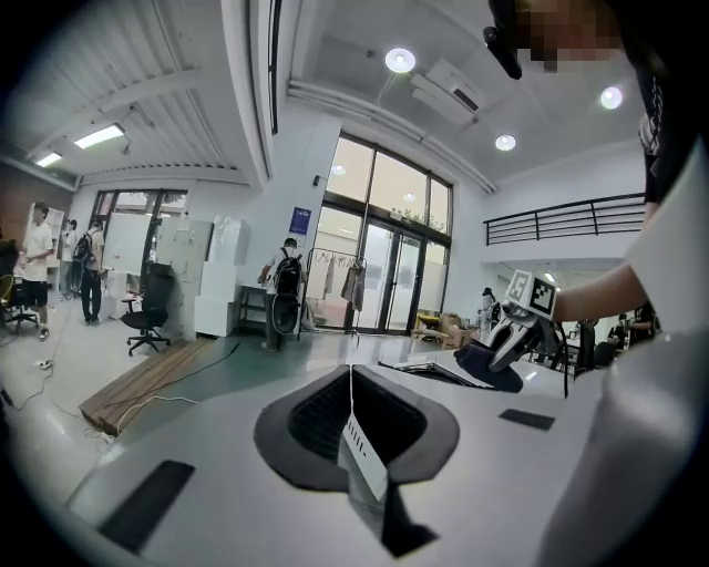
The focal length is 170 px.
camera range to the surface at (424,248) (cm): 370
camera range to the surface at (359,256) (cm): 320
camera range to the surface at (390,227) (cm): 343
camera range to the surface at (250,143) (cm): 136
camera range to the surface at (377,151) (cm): 324
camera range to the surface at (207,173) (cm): 195
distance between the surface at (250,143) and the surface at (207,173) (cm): 140
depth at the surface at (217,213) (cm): 215
